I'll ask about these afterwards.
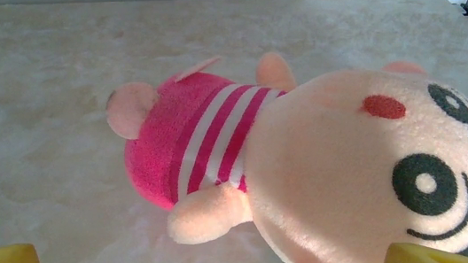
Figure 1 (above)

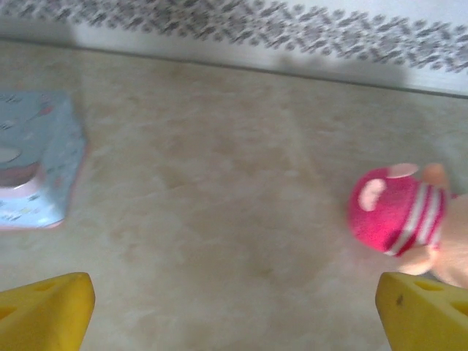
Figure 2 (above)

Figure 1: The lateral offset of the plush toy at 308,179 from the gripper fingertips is 0.036 meters right.
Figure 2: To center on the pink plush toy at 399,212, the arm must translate right.
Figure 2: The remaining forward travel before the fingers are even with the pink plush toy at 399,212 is 0.147 meters.
